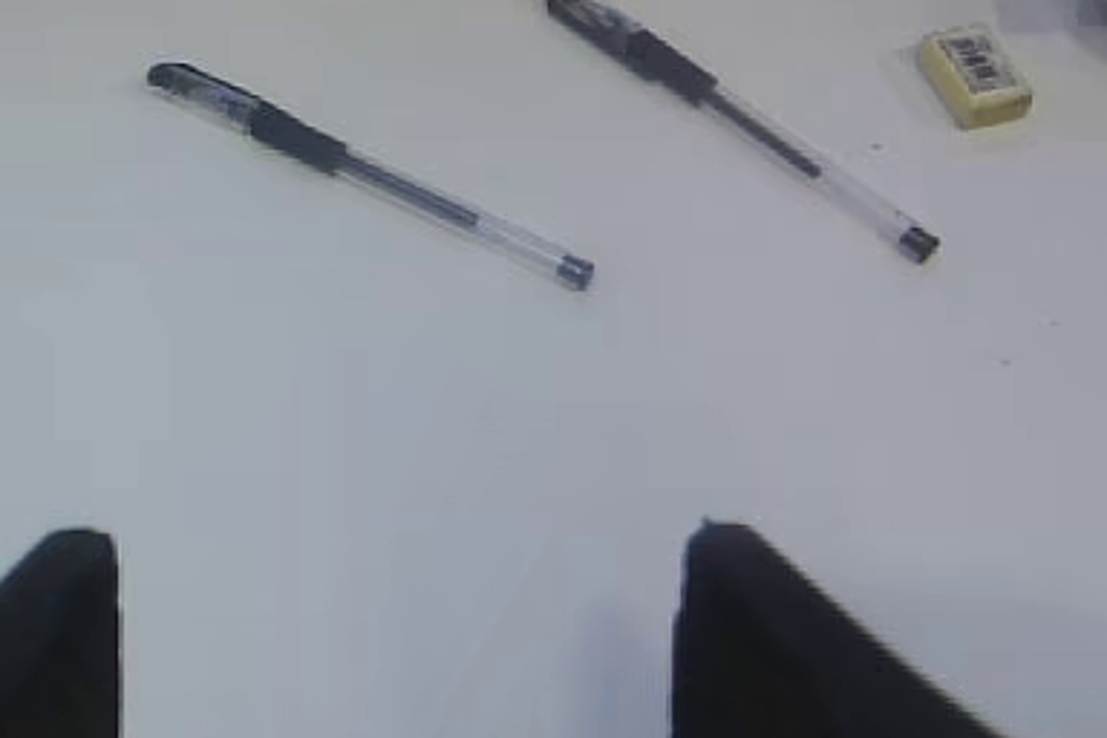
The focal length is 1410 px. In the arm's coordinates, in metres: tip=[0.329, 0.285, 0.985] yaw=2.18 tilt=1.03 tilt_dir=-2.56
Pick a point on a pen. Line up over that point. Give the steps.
Pen: pixel (185, 85)
Where the gripper would land: below the picture
Offset right in the picture ~ -0.053 m
Offset up in the picture ~ 0.260 m
Picture right, in the arm's axes = (cos(yaw), sin(yaw)) = (cos(2.18), sin(2.18)) = (-0.572, 0.820)
Picture up, in the arm's axes = (-sin(yaw), cos(yaw)) = (-0.820, -0.572)
Move = offset right * picture right + offset up * picture up = -0.053 * (-0.572, 0.820) + 0.260 * (-0.820, -0.572) = (-0.183, -0.192) m
Target = tip + move = (0.329, 0.285) + (-0.183, -0.192) = (0.146, 0.093) m
Length of the move = sqrt((-0.183)**2 + (-0.192)**2) = 0.265 m
Lined up before moving (within 0.02 m)? 0.265 >= 0.02, so no
